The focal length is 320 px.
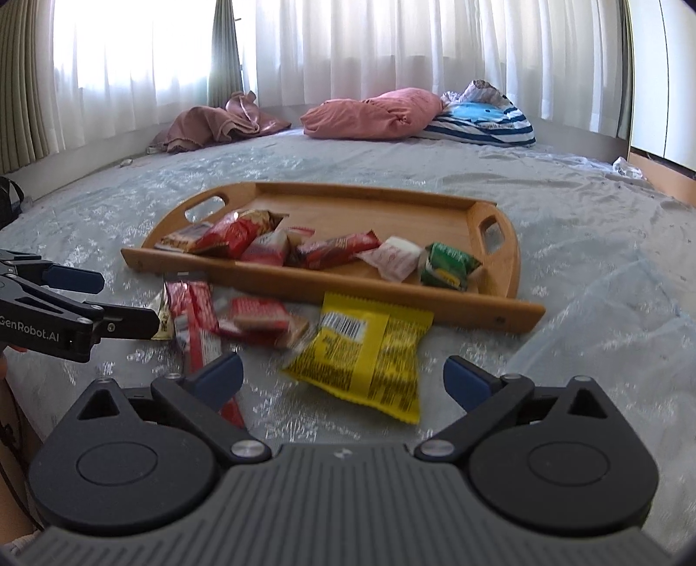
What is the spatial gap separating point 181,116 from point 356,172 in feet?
3.573

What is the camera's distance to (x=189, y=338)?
0.170m

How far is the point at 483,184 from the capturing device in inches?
21.75

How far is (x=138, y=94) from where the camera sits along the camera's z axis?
1143mm

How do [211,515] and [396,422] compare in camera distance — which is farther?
[396,422]

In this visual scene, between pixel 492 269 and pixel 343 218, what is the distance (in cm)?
18.8

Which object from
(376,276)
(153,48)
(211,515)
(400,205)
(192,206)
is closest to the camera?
(211,515)

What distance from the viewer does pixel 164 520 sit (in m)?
0.034

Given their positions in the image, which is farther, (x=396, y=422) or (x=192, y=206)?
(x=192, y=206)

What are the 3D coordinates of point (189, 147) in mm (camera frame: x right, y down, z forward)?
(-649, -543, 1175)

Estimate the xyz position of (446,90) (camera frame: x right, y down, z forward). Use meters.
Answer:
(0.526, -0.954, 1.411)

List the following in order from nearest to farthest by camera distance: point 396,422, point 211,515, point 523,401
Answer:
point 211,515 → point 523,401 → point 396,422

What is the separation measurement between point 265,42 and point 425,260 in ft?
6.344

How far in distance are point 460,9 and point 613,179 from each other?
3.761ft

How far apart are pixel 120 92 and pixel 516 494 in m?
1.699

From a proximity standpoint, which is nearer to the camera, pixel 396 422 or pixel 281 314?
pixel 396 422

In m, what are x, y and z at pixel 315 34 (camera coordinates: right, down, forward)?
(-0.157, -1.340, 1.428)

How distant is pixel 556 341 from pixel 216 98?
1947 mm

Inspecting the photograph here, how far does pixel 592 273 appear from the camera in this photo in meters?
0.263

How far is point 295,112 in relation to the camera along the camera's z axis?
1.699m

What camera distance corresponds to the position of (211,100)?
1.552 metres

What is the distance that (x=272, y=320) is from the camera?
0.189 meters

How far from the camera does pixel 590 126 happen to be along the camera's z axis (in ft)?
3.888
